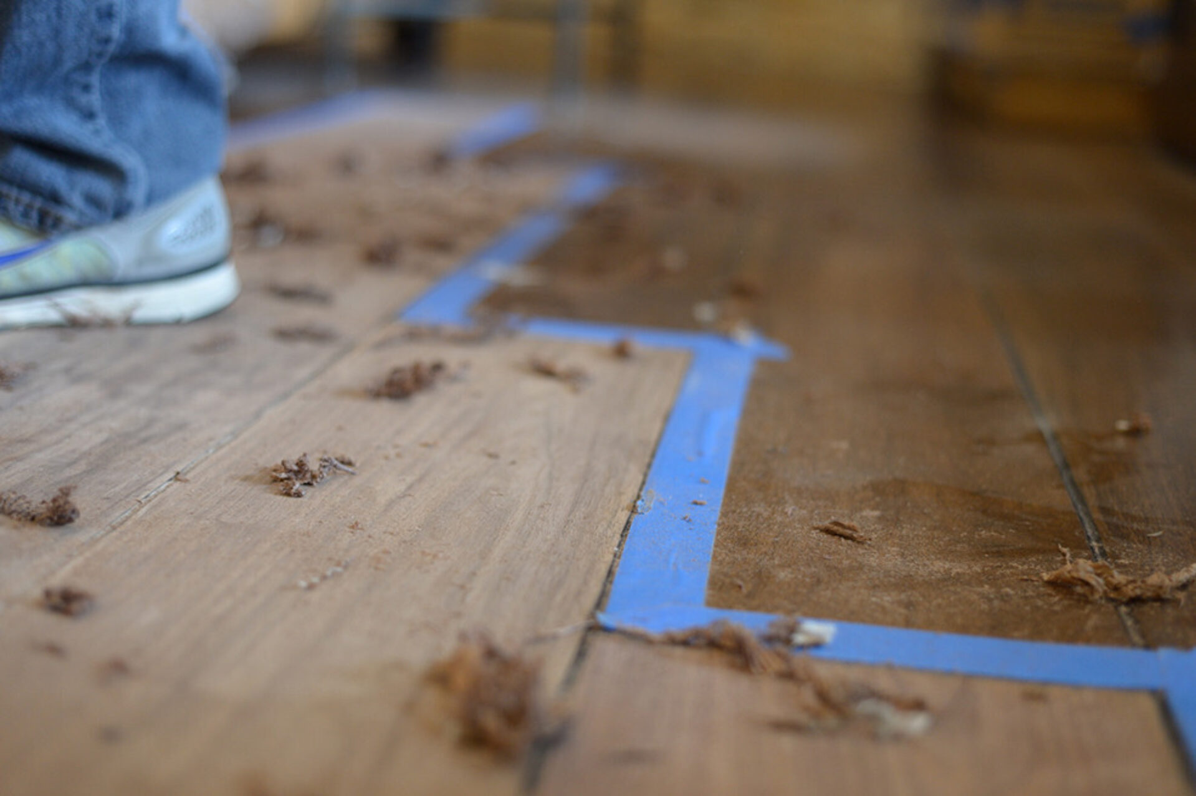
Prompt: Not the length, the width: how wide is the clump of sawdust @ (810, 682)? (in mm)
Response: 32 mm

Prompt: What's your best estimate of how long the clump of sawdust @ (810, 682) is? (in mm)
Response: 91 mm

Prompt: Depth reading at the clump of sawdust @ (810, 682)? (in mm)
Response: 449 mm

